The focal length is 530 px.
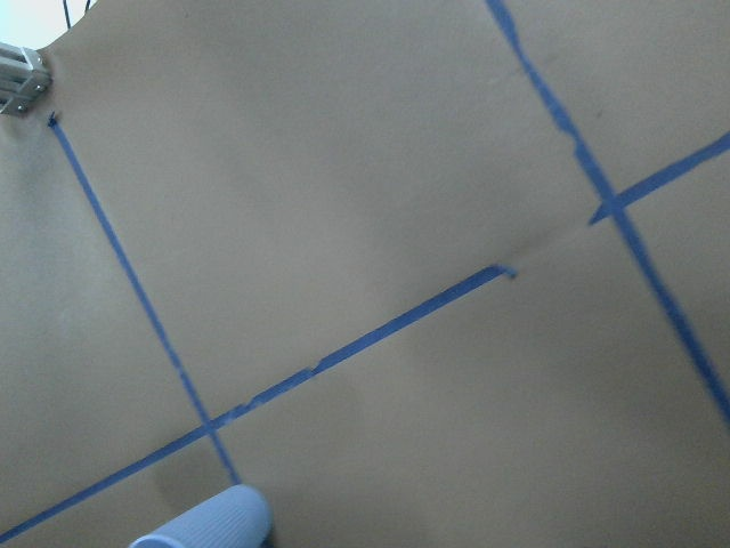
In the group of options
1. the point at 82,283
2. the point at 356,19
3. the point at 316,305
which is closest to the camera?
the point at 356,19

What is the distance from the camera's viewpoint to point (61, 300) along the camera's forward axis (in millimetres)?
540

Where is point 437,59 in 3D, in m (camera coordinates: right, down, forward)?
(0.052, -0.154, 0.381)

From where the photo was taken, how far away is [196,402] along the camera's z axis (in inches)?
19.47

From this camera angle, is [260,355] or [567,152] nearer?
[567,152]

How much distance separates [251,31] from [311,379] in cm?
29.3

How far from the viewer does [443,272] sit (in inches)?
15.81

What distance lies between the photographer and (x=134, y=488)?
0.53 m

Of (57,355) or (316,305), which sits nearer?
(316,305)

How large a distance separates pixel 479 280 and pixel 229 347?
9.19 inches

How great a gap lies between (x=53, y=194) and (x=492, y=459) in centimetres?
48.3

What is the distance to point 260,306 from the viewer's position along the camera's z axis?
0.46 meters

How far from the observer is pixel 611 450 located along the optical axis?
37.5cm

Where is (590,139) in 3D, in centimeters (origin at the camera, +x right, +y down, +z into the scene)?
(15.0, -8.8, 35.0)

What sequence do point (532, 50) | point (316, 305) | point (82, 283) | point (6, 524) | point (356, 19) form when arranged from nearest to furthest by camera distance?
point (532, 50)
point (356, 19)
point (316, 305)
point (82, 283)
point (6, 524)

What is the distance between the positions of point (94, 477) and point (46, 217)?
0.27 meters

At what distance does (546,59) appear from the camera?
0.35 meters

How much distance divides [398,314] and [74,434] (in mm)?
379

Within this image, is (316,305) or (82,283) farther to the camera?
(82,283)

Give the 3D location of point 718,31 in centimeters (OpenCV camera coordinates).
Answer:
(21.3, -14.5, 31.5)

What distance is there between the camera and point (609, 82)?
1.124ft

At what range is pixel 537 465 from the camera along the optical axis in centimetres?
39.7

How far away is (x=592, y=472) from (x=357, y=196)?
0.27 m
